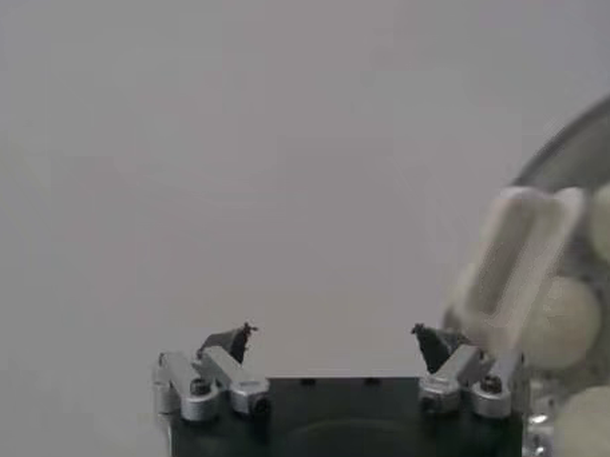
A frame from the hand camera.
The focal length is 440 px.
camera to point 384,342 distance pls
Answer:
0.578 m
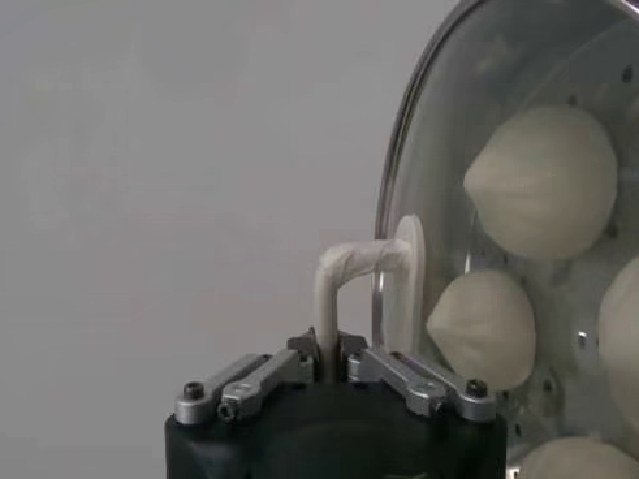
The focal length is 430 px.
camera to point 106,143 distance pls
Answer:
0.460 m
